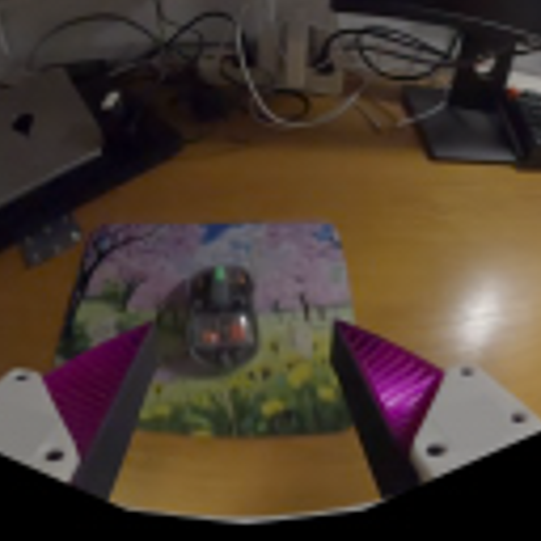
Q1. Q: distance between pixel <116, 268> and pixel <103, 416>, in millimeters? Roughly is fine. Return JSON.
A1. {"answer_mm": 276}

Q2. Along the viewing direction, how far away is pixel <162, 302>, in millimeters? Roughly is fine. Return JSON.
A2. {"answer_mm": 329}

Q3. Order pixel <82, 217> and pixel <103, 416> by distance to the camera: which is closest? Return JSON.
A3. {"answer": "pixel <103, 416>"}

